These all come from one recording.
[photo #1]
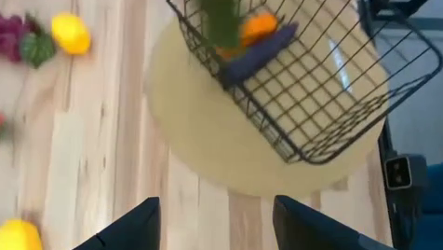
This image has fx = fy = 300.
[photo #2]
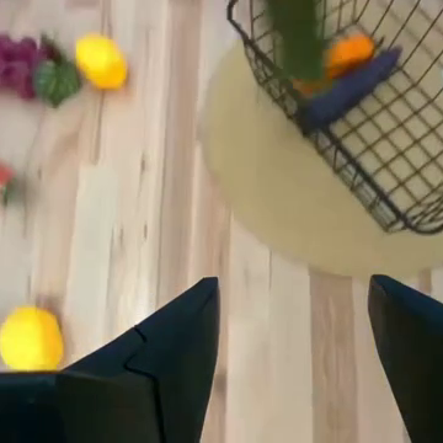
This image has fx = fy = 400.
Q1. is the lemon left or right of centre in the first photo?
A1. Left

